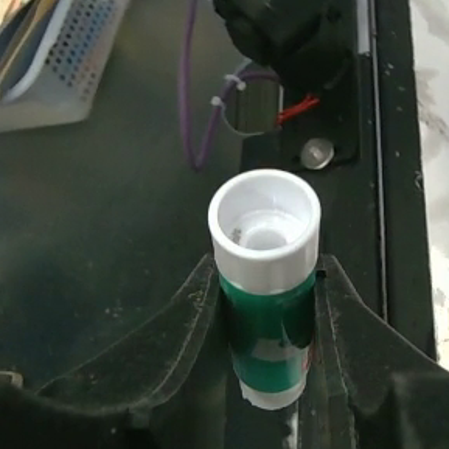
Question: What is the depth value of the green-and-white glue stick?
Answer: The camera is 4.4 inches from the green-and-white glue stick.

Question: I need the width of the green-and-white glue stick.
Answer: 0.7 inches

